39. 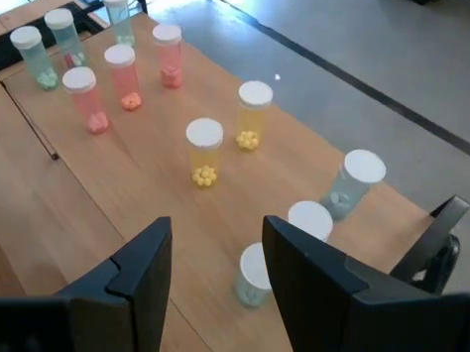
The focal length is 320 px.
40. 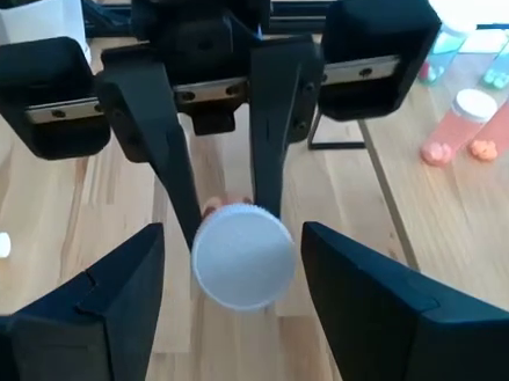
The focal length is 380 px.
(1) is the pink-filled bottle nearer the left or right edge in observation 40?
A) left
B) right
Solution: B) right
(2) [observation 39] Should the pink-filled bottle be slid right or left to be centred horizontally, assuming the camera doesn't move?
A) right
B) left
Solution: A) right
